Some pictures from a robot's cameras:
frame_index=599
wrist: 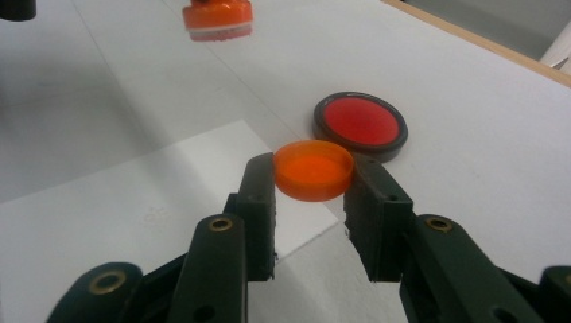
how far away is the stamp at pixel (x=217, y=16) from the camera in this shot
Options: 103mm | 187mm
103mm

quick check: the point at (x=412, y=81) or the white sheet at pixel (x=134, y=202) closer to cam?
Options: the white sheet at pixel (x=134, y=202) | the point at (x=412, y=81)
the white sheet at pixel (x=134, y=202)

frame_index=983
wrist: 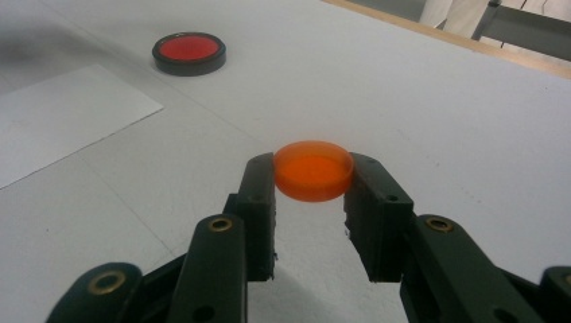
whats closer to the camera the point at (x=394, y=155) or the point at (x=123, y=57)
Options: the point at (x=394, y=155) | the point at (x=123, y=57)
the point at (x=394, y=155)

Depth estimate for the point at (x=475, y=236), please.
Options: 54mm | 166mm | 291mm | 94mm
166mm

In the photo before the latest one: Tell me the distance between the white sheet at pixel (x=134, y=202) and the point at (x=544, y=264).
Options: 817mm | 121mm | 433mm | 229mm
229mm

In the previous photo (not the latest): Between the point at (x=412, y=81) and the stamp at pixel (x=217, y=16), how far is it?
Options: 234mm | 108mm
234mm

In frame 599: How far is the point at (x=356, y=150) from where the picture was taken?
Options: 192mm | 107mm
192mm

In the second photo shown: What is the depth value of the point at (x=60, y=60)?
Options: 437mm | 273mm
273mm

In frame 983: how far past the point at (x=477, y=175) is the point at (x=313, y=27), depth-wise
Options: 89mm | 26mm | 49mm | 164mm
164mm

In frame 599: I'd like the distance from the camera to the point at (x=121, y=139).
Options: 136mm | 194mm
194mm

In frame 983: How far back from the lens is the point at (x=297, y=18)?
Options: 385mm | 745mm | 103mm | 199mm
385mm

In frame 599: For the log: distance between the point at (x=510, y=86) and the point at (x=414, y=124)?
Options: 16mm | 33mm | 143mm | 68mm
143mm

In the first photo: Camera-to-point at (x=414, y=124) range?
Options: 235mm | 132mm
235mm

